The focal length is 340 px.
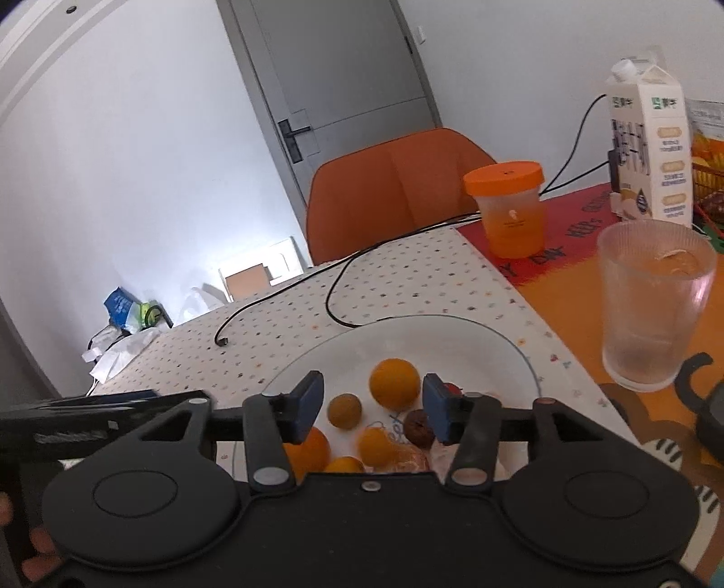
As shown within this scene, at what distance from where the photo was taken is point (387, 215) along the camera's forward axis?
2.473 feet

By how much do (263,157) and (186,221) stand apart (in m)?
0.55

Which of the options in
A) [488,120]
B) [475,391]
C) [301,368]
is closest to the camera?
[475,391]

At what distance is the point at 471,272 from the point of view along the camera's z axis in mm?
390

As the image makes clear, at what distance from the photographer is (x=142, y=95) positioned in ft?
4.14

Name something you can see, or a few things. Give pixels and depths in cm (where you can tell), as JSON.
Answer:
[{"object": "ribbed glass", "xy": [652, 303]}, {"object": "dark red fruit", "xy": [416, 428], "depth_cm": 19.7}, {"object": "brownish round fruit", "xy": [345, 410], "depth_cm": 23.4}, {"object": "orange-lidded jar", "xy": [508, 208], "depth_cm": 36.1}, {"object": "milk carton", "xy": [650, 144]}, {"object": "white plate", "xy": [475, 337], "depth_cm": 24.0}]

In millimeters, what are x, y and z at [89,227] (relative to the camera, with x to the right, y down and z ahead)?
(-1733, -433, 1493)

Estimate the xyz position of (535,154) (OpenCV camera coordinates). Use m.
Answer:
(0.530, -0.466, 0.933)

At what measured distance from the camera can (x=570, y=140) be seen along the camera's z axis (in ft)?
2.39

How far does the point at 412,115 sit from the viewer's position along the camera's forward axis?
5.105ft

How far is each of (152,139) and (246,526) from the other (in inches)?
78.33

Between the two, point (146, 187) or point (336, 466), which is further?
point (146, 187)

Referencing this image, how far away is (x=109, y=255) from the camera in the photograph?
1596 mm

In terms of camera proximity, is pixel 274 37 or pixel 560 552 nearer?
pixel 560 552

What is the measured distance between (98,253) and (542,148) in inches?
92.07

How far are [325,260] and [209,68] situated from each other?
4.773 ft

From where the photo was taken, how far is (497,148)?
3.789 feet

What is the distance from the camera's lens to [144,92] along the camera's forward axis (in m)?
1.26
